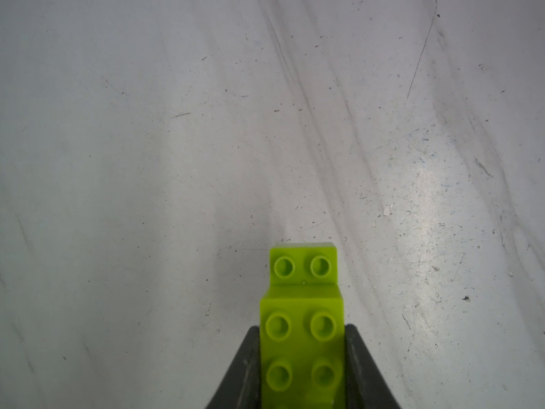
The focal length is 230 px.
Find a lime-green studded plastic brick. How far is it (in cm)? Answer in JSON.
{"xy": [302, 307], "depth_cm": 8.1}
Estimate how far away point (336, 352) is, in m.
0.080
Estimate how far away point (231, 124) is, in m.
0.185
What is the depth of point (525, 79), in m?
0.188
